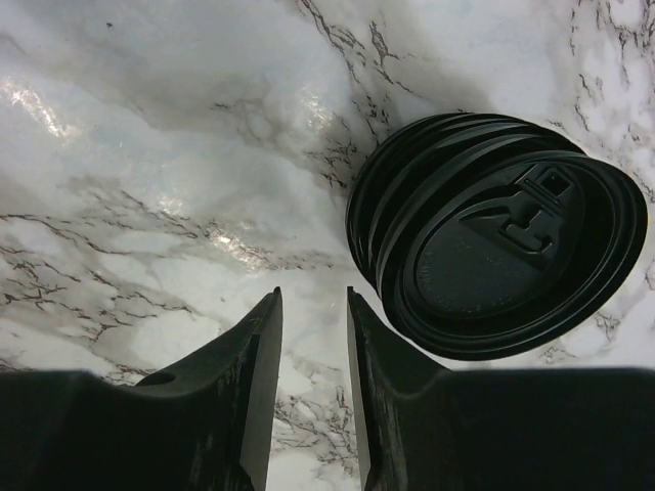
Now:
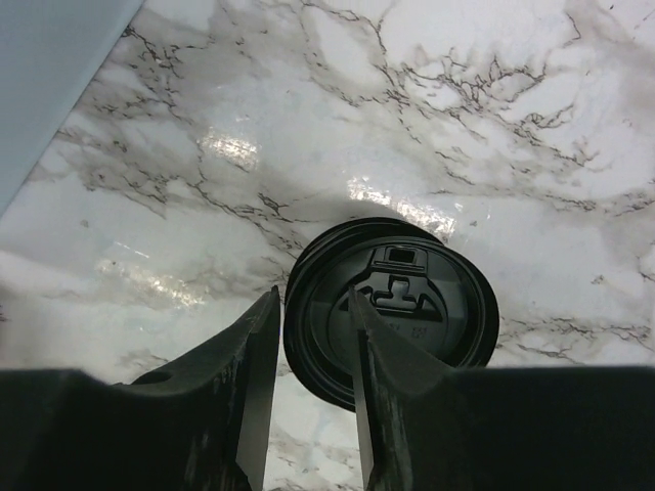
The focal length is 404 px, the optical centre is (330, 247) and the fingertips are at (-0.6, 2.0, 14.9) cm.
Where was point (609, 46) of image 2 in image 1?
out of view
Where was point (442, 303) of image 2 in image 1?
[554, 251]
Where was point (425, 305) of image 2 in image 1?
[547, 248]
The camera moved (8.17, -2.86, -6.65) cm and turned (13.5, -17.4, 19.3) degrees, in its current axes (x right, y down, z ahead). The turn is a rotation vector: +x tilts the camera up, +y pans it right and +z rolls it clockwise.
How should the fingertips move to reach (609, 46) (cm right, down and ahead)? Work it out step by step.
Same point in image 1: out of view, so can't triangulate
Depth ≈ 21.9 cm
Right of the camera ≈ 15.4 cm
Down from the camera ≈ -11.1 cm
Offset = (right, down, depth) - fingertips = (15.4, -11.1, 21.9) - (-0.6, 2.0, 14.9) = (16.0, -13.1, 7.0) cm
Between the fingers? no
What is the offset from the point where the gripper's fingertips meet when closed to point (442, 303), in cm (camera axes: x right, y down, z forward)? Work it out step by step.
Same point in image 1: (554, 251)
Lens distortion: small
Corrected for the turn = (554, 251) rotated by (-13.5, 17.4, -19.3) degrees = (757, 240)
Shift in x = 757 - 442 = 315 px
Pixels from centre = 757 - 330 = 427 px
Depth = (focal length · move right - pixels from centre · move ahead) / shift = (404 · 8.17 - 427 · (-6.65)) / 315 = (3300.68 - (-2839.55)) / 315 = 6140.23 / 315 = 19.5 cm
Right of the camera = (x - centre x) · depth / focal length = (442 - 330) · 19.5 / 404 = 5.4 cm
Down from the camera = (y - centre y) · depth / focal length = (303 - 247) · 19.5 / 404 = 2.7 cm
Offset = (right, down, depth) - fingertips = (5.4, 2.7, 19.5) - (-0.6, 2.0, 14.9) = (6.0, 0.7, 4.6) cm
Between the fingers? no
